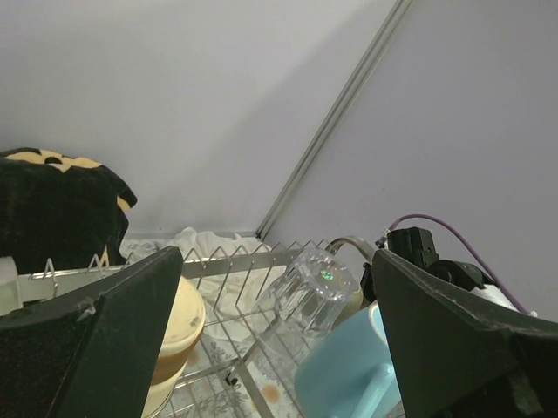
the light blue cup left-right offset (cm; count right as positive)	6
